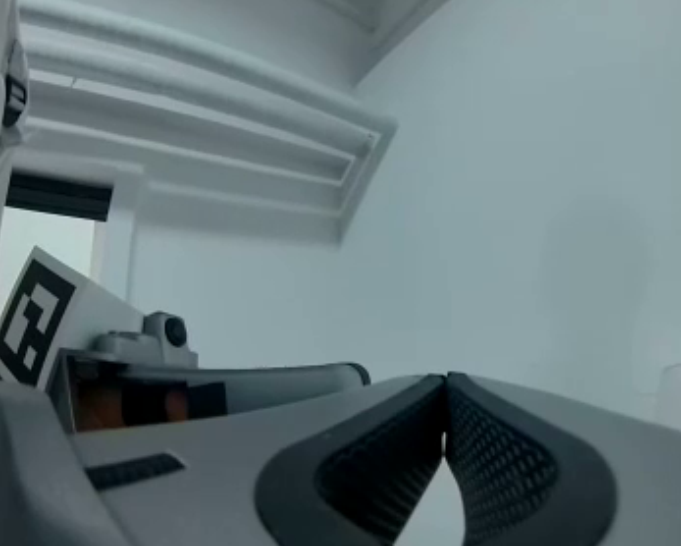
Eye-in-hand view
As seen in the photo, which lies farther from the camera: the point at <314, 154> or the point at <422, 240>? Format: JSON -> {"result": "point at <314, 154>"}
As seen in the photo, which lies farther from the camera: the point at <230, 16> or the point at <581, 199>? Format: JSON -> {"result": "point at <230, 16>"}
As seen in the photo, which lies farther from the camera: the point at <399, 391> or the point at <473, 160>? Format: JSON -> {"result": "point at <473, 160>"}
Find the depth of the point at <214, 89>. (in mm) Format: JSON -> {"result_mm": 1011}
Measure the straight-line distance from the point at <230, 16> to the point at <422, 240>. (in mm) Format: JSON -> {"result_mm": 1597}
